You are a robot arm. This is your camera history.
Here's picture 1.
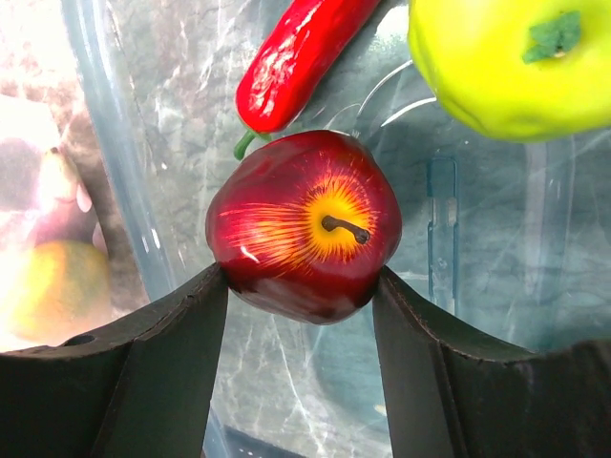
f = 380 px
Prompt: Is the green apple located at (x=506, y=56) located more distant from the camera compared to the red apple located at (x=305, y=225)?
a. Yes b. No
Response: b

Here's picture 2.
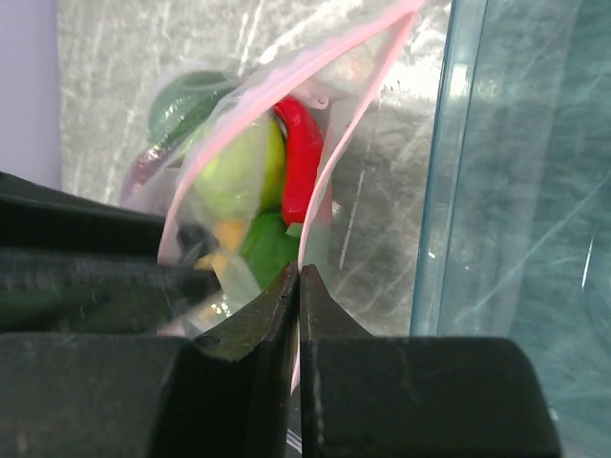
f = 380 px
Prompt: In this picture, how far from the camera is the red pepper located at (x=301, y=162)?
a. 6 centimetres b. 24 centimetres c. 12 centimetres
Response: b

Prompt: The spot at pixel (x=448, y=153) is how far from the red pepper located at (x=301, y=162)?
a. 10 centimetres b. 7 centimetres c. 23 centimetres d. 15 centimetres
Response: a

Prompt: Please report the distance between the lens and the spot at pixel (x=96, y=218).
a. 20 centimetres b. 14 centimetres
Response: b

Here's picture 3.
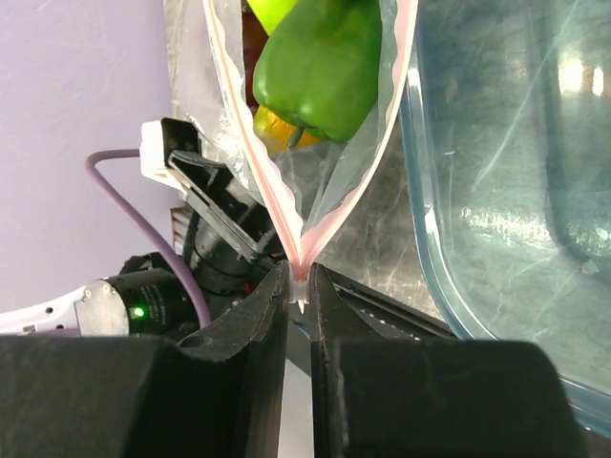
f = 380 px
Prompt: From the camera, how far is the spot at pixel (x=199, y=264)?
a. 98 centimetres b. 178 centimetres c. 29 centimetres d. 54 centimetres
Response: c

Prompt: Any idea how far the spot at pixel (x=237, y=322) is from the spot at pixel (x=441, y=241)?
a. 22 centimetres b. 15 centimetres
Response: a

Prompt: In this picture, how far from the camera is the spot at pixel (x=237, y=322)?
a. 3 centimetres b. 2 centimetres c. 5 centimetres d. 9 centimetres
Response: d

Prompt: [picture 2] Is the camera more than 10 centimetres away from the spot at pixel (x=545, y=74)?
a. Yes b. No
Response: a

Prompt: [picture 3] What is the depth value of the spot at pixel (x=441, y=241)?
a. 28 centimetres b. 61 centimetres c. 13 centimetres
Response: a

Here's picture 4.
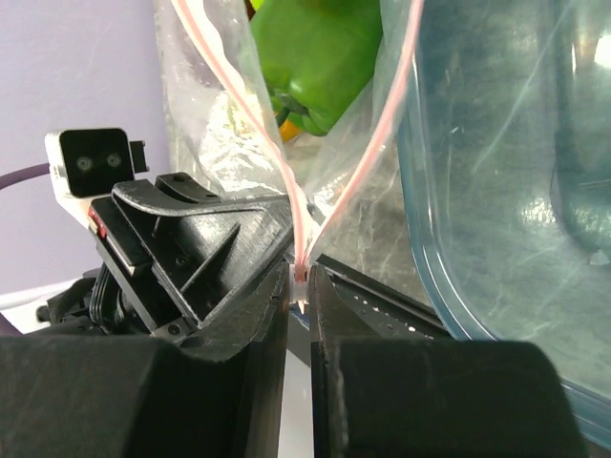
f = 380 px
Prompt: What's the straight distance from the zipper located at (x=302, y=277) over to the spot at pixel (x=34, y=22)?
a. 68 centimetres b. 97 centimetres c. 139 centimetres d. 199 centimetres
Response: a

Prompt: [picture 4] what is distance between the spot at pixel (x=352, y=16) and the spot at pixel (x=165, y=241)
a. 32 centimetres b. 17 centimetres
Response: b

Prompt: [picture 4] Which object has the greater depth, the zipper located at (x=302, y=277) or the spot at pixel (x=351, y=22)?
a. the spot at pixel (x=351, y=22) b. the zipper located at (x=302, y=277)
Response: a

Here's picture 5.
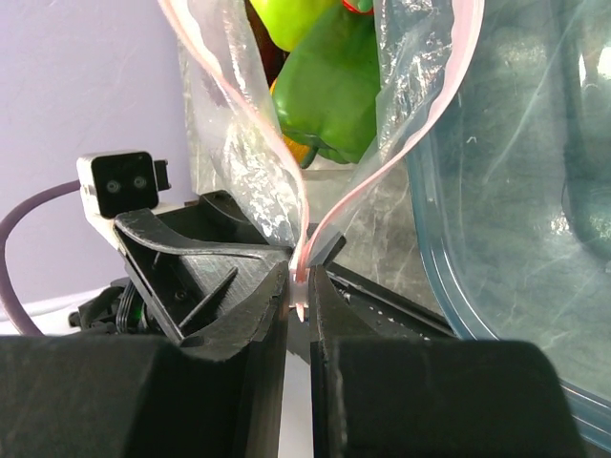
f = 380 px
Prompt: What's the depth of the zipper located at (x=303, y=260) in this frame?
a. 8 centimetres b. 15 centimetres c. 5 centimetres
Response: b

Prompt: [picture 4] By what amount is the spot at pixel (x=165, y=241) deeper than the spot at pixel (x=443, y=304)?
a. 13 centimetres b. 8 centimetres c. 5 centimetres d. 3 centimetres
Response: d

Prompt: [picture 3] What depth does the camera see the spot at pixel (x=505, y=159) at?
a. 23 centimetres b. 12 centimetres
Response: a

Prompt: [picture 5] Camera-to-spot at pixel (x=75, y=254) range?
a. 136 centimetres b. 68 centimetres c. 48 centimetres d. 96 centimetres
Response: b

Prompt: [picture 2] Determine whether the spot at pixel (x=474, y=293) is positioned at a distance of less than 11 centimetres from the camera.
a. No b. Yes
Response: a

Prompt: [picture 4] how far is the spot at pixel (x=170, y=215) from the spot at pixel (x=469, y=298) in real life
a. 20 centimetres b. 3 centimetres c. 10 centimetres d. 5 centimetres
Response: a

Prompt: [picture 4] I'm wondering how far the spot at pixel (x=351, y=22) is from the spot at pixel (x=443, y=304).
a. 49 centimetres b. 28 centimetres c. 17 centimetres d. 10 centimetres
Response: c

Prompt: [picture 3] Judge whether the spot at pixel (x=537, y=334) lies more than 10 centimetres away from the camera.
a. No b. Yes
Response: b

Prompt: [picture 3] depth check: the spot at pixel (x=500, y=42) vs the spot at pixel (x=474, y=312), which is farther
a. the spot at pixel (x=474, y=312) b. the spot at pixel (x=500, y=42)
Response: a

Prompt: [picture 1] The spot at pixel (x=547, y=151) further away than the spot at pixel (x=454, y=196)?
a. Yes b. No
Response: b

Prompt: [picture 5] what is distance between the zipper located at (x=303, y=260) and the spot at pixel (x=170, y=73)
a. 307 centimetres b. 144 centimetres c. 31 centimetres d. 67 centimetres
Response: d

